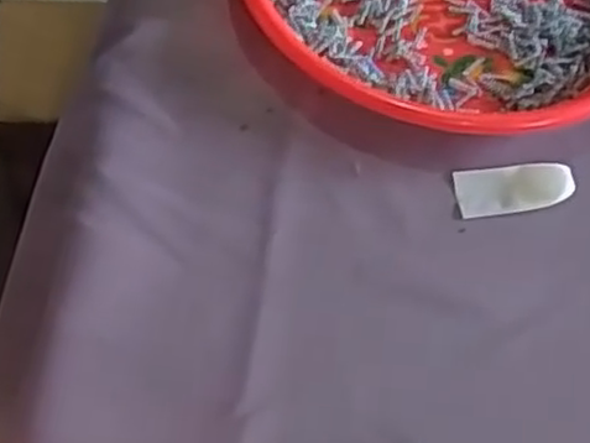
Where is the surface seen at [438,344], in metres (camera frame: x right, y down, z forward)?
(0.062, 0.053, 0.375)

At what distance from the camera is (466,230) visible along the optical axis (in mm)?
404

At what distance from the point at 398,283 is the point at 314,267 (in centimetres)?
3.9

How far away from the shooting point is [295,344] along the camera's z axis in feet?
1.221

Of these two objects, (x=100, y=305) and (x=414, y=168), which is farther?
(x=414, y=168)

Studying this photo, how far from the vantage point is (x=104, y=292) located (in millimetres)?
382

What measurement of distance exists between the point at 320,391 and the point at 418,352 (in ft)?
0.151

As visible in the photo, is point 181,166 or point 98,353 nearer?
point 98,353

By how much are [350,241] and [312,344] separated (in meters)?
0.053

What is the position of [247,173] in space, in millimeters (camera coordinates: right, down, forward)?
(-23, -23, 412)

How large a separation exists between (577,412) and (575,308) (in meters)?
0.046

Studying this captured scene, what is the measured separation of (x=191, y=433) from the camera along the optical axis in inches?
13.94

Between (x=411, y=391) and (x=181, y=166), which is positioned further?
(x=181, y=166)

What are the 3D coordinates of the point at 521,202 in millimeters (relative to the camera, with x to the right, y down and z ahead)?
(108, -9, 408)

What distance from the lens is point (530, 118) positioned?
0.406 m

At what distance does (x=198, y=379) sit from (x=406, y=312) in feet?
0.311

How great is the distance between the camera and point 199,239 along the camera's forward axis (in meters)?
0.393

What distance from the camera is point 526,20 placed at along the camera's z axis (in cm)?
46.0

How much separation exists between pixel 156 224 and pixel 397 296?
115mm

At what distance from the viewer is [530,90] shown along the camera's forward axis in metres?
0.438

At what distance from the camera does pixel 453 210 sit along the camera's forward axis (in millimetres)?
409
